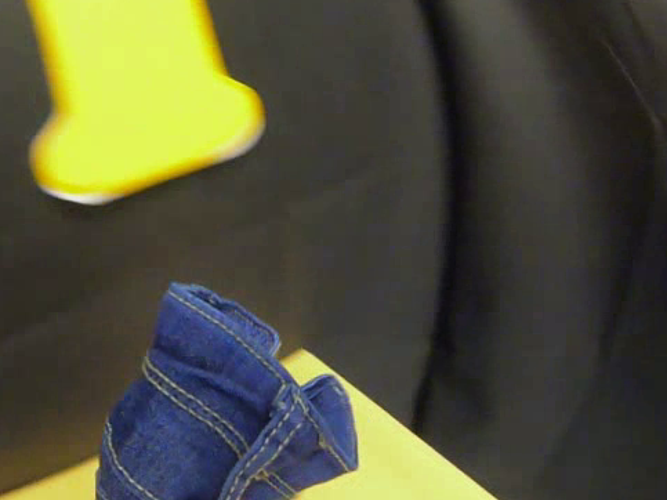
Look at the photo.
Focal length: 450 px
Given 400 mm, is the point at (242,250) nearer the camera than that?
Yes.
What is the distance between the camera and the point at (234,292), in mm?
319 mm.
How long would a straight line from the point at (100,286) to the point at (234,292) be, in mm?
107 mm.
